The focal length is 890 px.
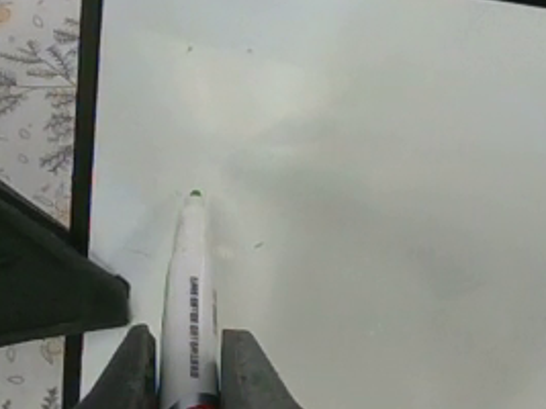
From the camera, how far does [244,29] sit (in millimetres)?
219

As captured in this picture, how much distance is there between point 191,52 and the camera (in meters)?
0.23

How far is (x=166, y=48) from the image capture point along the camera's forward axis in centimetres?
22.6

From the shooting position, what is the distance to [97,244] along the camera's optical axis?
0.26m

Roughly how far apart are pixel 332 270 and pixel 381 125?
0.138 feet

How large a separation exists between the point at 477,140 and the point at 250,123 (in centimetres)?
5.6

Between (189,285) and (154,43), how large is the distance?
87mm

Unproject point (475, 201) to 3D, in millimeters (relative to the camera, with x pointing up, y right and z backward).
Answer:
(1, 48, -218)

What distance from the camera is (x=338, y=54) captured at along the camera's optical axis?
0.21 meters

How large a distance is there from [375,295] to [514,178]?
0.156 feet

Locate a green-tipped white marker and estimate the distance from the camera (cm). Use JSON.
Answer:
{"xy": [191, 317], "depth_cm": 14.8}

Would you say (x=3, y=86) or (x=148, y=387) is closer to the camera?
(x=148, y=387)

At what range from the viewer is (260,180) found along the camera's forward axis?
0.23 metres

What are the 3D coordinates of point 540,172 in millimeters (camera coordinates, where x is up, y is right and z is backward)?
(7, 61, -211)

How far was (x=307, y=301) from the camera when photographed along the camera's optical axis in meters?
0.24

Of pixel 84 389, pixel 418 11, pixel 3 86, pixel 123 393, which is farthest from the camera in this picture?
pixel 3 86

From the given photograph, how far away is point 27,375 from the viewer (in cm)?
36.2

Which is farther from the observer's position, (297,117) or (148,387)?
(297,117)
